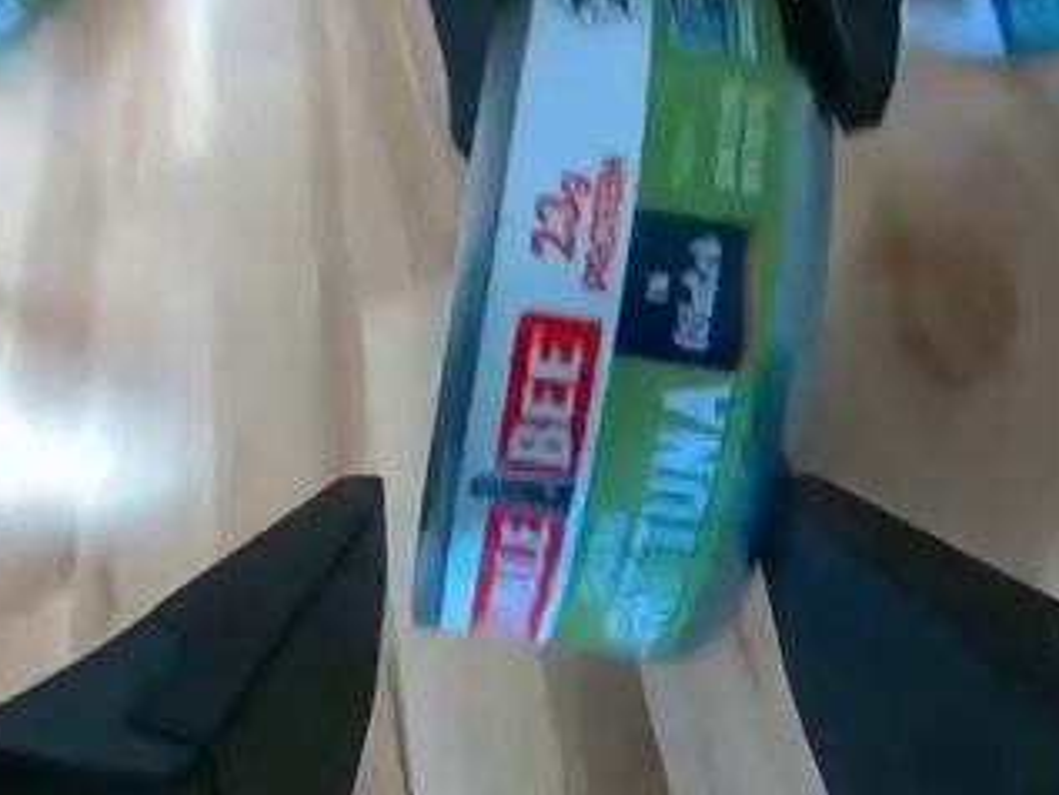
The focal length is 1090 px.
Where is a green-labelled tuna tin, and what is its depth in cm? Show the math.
Pixel: (649, 182)
Edge pixels: (456, 288), (813, 338)
Span in pixels = sqrt((813 - 456)^2 + (338 - 288)^2) = 360 px
Real span ≈ 3.3 cm
Depth = focal length * real span / span in pixels = 1090 * 3.3 / 360 = 10.0 cm
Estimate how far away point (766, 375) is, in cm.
9.8
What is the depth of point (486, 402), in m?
0.098
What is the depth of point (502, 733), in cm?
17.6
